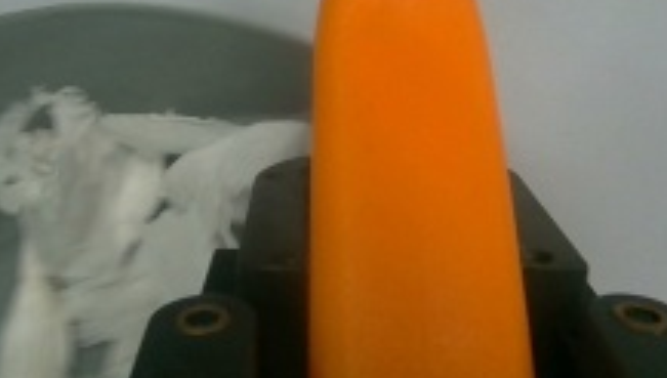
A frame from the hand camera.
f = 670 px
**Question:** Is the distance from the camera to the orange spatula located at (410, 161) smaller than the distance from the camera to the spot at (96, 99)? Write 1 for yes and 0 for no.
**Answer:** 1

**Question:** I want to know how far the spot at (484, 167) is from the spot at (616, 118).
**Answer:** It's about 8.4 cm.

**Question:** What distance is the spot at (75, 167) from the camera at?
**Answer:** The camera is 16.8 cm from the spot at (75, 167).

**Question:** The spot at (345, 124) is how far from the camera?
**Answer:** It's 8.2 cm away.

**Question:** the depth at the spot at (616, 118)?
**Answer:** Depth: 15.0 cm.

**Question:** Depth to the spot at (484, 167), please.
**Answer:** It's roughly 8.0 cm from the lens.

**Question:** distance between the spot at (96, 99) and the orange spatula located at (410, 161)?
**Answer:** Approximately 12.2 cm.

